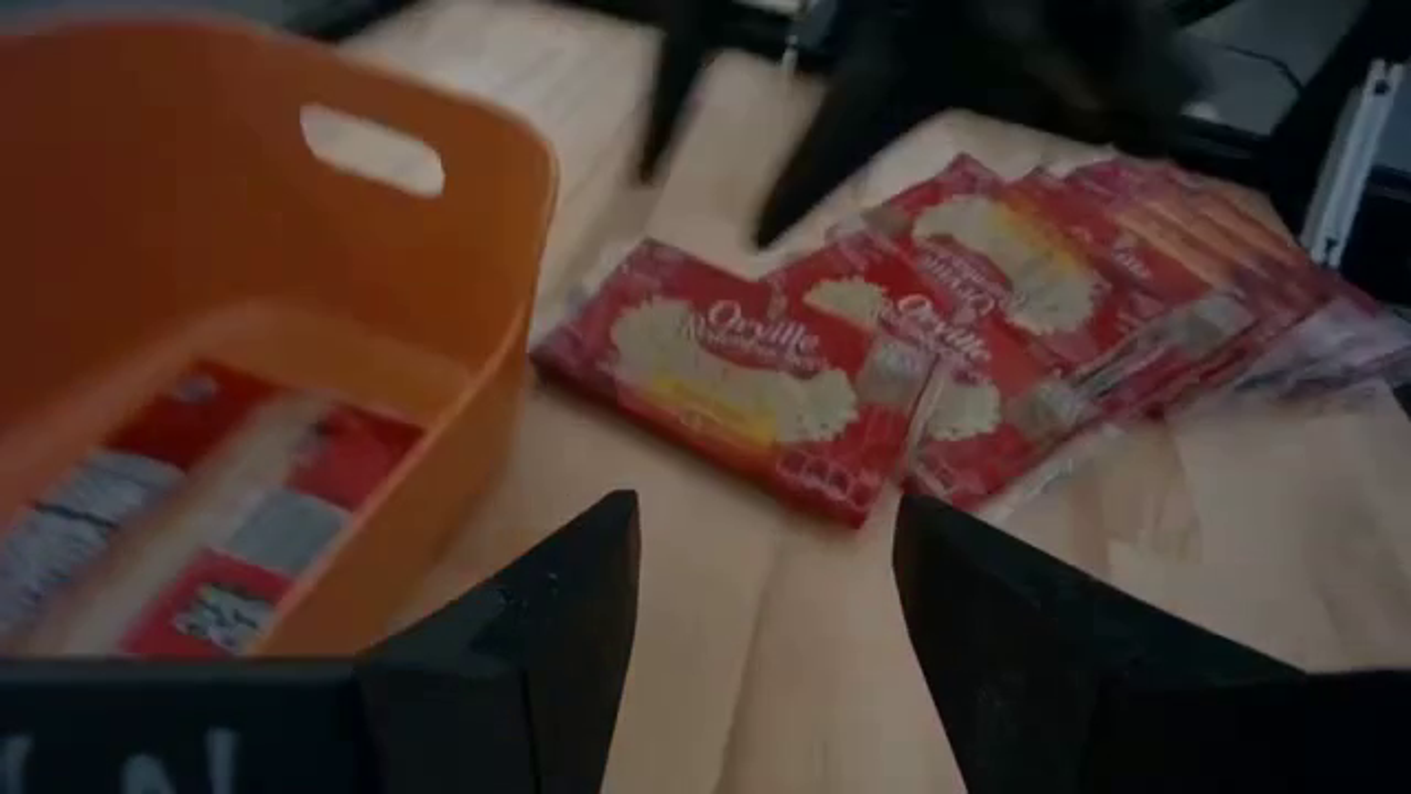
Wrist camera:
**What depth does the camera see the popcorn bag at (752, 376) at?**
It's roughly 31.1 centimetres from the lens.

